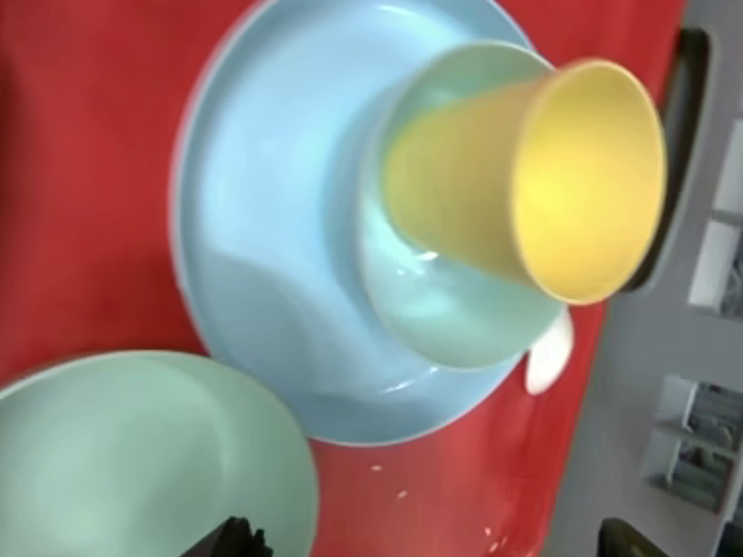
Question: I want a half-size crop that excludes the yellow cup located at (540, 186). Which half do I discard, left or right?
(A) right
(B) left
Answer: A

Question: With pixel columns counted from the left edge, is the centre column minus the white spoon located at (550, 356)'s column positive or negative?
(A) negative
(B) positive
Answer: A

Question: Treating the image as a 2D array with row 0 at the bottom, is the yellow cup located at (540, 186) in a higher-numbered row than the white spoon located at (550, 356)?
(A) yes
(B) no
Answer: A

